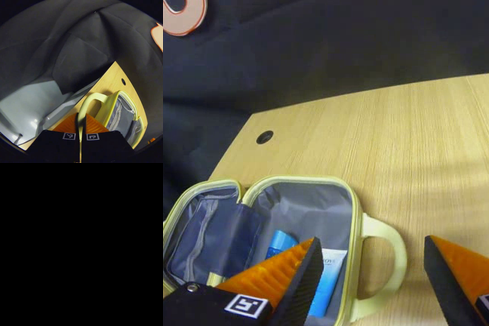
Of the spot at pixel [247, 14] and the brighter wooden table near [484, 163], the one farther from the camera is the spot at pixel [247, 14].
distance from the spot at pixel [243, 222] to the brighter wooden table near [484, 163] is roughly 393 mm
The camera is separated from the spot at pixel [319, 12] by 376 mm.
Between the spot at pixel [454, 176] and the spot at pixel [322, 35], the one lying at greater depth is the spot at pixel [322, 35].
